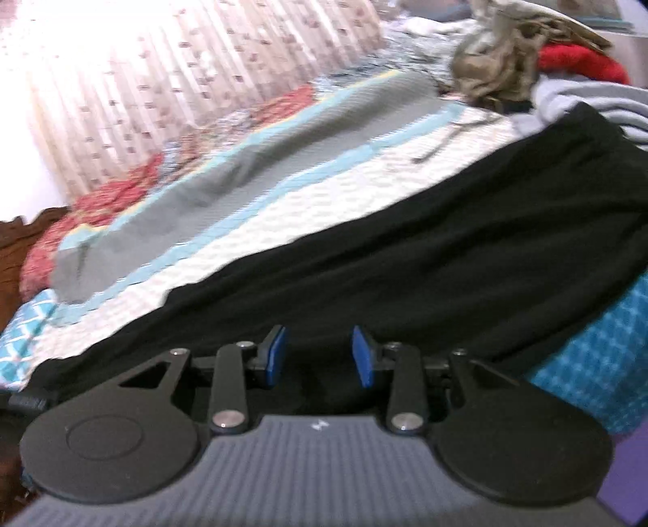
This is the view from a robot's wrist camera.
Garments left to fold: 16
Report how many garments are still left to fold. 16 garments
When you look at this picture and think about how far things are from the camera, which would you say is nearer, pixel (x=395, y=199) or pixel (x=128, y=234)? pixel (x=395, y=199)
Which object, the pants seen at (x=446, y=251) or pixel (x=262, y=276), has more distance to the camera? pixel (x=262, y=276)
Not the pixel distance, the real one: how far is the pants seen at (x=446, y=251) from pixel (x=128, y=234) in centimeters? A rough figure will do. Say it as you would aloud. eighty-seven centimetres
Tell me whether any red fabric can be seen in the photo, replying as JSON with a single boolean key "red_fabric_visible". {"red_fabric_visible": true}
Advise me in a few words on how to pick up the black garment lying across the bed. Pinch a fold and lift gently.
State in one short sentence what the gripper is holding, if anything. The gripper isn't holding anything.
